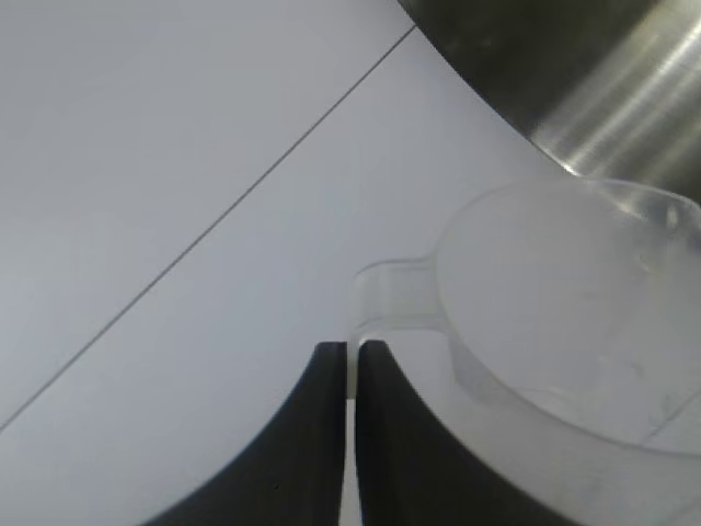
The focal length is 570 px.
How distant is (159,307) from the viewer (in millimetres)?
446

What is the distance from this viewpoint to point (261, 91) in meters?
0.471

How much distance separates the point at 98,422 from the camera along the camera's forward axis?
43.8cm

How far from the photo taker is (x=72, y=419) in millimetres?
441

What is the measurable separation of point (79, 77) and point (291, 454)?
48.3 cm

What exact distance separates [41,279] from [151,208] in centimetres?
10.7

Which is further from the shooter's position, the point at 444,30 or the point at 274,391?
the point at 274,391

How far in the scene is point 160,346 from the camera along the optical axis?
0.442 metres

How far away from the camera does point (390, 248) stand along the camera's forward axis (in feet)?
1.504

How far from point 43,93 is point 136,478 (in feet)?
1.044

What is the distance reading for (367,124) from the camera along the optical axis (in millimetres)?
467

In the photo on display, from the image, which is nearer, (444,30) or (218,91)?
(444,30)

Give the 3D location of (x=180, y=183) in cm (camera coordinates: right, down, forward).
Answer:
(-14.3, -5.3, 45.8)

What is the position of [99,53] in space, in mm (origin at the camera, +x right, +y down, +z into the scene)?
(-214, -163, 473)

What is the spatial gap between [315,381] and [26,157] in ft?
1.522

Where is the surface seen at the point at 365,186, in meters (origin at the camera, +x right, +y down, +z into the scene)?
(0.007, -0.052, 0.464)

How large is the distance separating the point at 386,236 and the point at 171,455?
0.772ft

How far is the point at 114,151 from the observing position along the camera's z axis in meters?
0.465

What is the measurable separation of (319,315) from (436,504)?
385 millimetres

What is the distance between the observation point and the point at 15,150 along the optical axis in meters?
0.470
